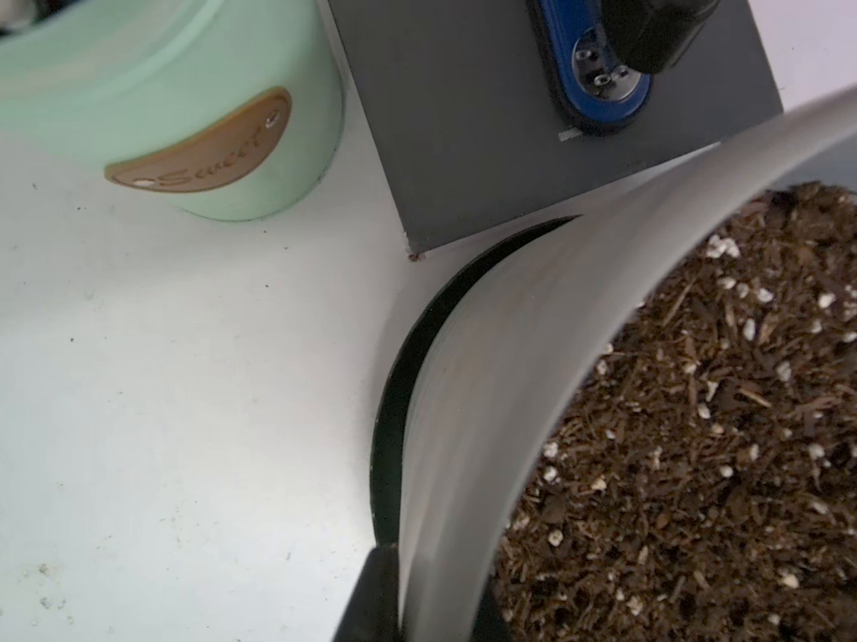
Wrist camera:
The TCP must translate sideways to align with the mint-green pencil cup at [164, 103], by 5.9 cm to the left.
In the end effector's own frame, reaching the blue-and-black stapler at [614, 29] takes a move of 6.3 cm to the right, 9.2 cm up and 11.6 cm forward.
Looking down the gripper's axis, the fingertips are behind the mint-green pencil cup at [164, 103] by 5.3 cm.
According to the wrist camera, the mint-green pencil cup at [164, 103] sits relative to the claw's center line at 7.7 cm up.
